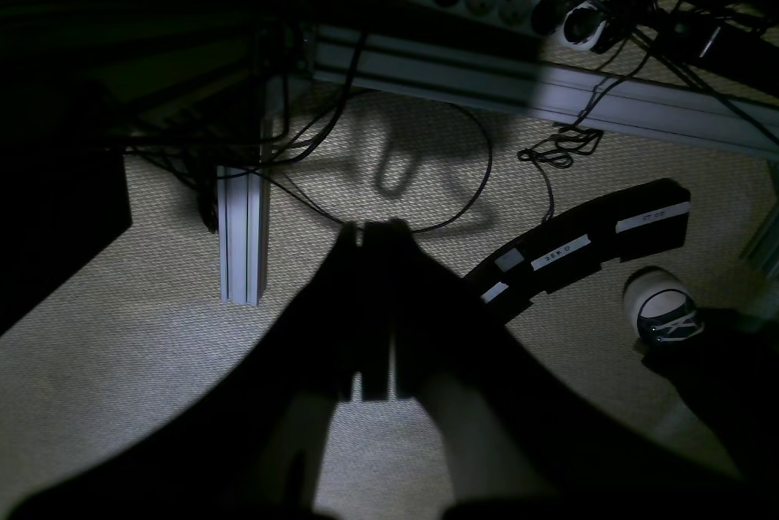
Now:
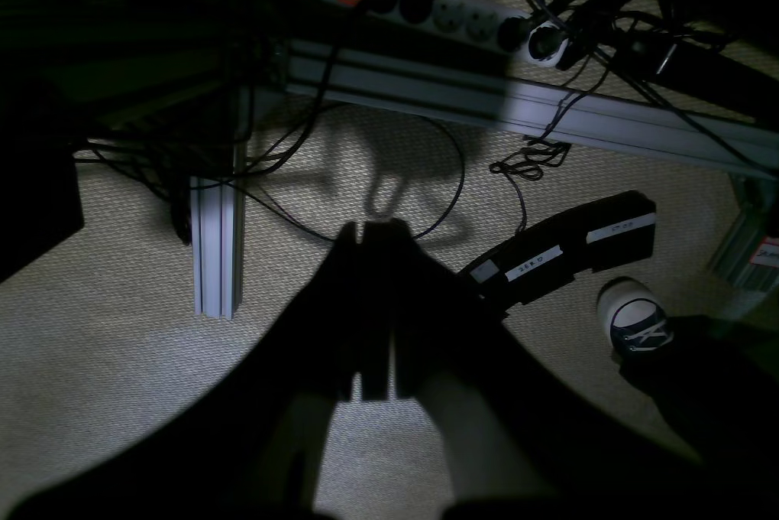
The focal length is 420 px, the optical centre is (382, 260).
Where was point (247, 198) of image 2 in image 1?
[272, 186]
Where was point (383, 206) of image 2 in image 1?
[408, 194]
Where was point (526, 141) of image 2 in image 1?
[557, 128]
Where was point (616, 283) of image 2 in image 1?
[645, 273]
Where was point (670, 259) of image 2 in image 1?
[701, 249]
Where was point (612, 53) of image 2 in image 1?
[652, 34]
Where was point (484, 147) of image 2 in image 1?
[513, 134]
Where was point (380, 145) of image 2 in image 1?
[407, 132]
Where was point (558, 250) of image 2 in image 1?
[586, 239]
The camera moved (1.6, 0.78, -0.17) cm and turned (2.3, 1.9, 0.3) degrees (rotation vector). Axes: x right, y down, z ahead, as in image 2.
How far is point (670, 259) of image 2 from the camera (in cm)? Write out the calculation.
In image 1: (701, 249)
Lens distortion: small
With the camera's turn undone = (701, 249) rotated by (-2.3, -1.9, -0.3) degrees = (679, 264)
Disparity in x = 679 - 670 = 9 px, too small to triangulate
Depth ≈ 66.6 cm
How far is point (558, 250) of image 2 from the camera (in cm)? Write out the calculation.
In image 1: (586, 239)
Lens distortion: small
With the camera's turn undone = (586, 239) rotated by (-2.3, -1.9, -0.3) degrees = (569, 255)
Disparity in x = 569 - 558 = 11 px
Pixels from centre = 569 - 382 = 187 px
Depth = (focal length * move right - pixels from centre * move ahead) / disparity = (420 * 1.6 - 187 * (-0.17)) / 11 = (672 - (-31.79)) / 11 = 703.79 / 11 = 64.0 cm
